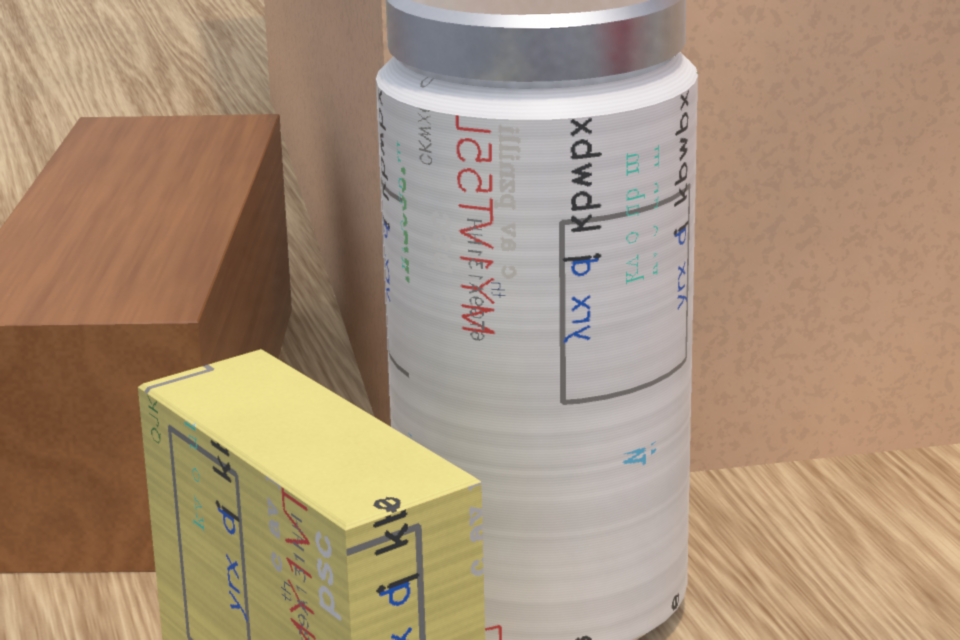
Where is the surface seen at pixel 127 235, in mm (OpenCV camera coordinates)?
(-93, -22, 521)

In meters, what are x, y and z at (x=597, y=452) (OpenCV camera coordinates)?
(0.025, 0.028, 0.423)

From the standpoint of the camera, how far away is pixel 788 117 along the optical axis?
19.73 inches

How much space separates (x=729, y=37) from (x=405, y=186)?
11.7cm

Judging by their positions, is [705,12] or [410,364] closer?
[410,364]

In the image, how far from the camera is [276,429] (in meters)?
0.36

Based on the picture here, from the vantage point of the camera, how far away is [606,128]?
39.6 cm

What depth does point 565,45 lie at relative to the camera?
0.39 m

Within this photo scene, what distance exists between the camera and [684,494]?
450mm

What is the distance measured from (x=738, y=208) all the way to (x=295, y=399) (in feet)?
0.56

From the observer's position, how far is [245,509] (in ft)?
1.18

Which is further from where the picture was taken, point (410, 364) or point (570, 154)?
point (410, 364)

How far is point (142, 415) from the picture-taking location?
38.8 cm

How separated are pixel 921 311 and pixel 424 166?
181mm

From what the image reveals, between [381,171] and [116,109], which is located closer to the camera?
[381,171]

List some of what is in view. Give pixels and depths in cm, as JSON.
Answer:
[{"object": "block", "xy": [123, 311], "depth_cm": 47.1}]

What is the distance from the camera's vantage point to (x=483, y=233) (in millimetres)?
404

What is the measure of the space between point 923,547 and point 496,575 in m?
0.12
